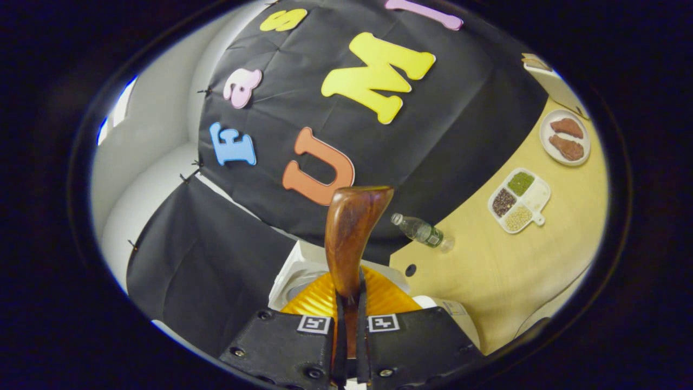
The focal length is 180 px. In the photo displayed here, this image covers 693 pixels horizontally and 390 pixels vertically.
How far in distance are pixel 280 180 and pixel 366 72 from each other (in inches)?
23.74

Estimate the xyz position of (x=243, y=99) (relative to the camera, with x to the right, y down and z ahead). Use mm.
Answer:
(-453, -497, 544)

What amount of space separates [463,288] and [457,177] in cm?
40.9

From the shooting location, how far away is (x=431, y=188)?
562 millimetres

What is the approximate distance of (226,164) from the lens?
751mm

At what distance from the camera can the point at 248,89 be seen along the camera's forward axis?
0.515 m

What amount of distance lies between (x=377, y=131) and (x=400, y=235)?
48.2 cm

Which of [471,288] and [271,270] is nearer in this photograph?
[471,288]

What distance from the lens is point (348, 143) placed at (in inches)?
22.42

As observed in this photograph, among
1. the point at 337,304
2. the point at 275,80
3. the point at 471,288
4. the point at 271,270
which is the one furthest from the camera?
the point at 271,270

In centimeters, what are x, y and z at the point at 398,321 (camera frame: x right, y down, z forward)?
(2.3, 6.1, 5.5)

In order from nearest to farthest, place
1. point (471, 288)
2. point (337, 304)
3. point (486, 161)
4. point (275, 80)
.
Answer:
point (337, 304)
point (471, 288)
point (486, 161)
point (275, 80)

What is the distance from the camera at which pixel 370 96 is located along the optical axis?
1.517 ft

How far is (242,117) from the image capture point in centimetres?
59.9

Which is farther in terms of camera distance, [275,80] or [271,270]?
[271,270]

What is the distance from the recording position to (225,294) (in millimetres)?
531

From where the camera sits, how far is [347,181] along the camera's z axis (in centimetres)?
64.5

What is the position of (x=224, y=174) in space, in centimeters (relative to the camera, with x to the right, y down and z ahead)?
(-67.4, -14.8, 78.4)

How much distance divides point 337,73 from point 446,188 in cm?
59.7

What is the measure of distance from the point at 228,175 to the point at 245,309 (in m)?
0.785

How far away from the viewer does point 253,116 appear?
0.591m

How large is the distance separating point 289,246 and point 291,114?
67.9cm

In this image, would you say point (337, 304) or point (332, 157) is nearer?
point (337, 304)
